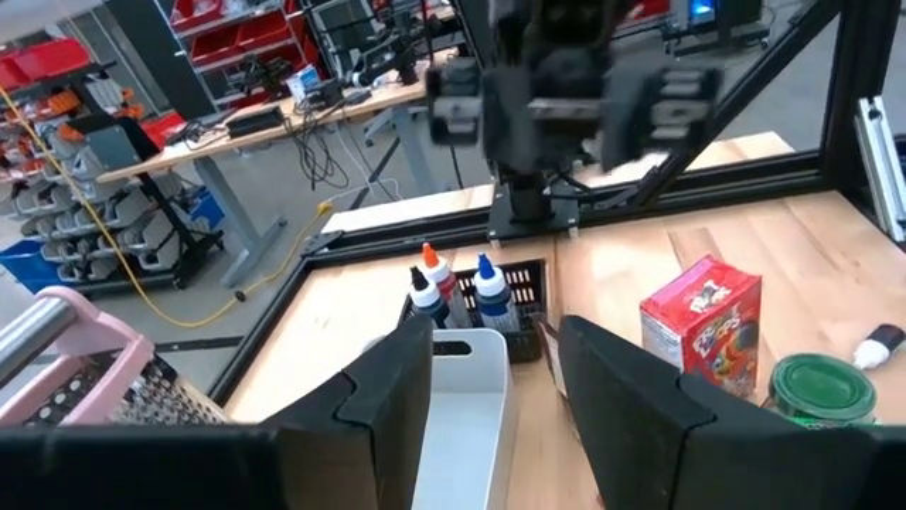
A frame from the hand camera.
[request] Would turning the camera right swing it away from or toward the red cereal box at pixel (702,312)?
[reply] toward
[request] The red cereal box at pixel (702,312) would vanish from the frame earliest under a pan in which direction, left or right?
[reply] left
